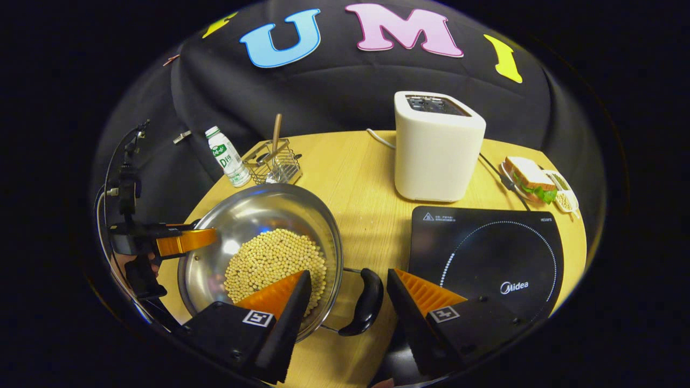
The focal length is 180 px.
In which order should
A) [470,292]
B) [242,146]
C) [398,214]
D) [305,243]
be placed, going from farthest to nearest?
[242,146]
[398,214]
[305,243]
[470,292]

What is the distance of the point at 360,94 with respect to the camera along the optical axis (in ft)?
1.653

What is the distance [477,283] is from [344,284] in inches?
6.59

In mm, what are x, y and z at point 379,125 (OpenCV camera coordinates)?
(131, -307, 591)

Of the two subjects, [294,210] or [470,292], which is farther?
[294,210]

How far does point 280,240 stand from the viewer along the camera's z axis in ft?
0.790

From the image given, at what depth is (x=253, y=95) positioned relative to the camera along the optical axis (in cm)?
48.2

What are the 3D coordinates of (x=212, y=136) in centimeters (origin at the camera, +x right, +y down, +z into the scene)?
(-30.9, -16.5, 29.1)

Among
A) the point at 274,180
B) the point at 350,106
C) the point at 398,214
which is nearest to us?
the point at 398,214

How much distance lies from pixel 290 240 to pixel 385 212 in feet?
0.523

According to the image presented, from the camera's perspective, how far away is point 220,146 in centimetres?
30.9

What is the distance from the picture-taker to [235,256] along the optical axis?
22.5cm

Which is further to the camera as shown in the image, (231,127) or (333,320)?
(231,127)

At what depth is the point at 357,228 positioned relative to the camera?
27.0 centimetres

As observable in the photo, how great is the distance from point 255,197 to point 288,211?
0.063m

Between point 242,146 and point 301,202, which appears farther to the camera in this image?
point 242,146

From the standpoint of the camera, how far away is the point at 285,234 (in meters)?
0.246

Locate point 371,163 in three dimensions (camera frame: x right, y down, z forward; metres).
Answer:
(0.062, -0.092, 0.389)

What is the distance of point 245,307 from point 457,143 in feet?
0.899

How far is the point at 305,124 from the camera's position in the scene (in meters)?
0.619

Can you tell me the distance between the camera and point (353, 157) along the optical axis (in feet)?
1.368

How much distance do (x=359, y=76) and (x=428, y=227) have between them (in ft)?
1.867

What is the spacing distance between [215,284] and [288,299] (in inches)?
7.73
